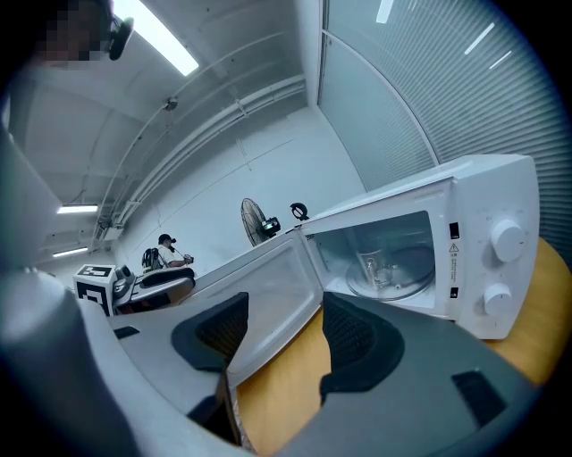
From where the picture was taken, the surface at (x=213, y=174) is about 211 centimeters away.
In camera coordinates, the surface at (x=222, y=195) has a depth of 211 centimeters.
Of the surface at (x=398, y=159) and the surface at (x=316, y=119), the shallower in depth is the surface at (x=398, y=159).
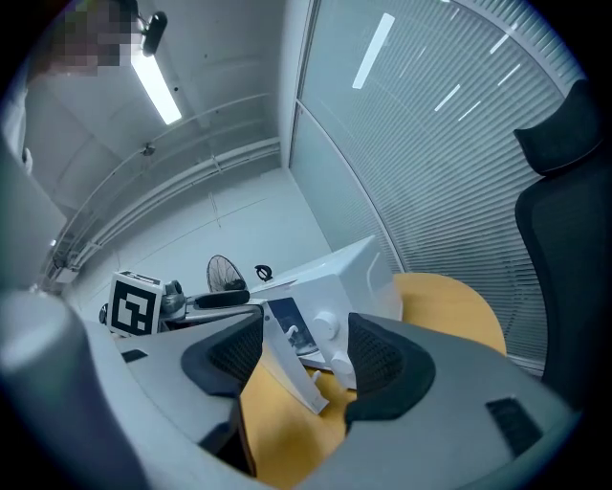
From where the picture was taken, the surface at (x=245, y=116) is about 183 centimeters away.
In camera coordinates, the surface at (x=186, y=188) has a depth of 174 centimeters.
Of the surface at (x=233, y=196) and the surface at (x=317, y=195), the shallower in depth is the surface at (x=317, y=195).
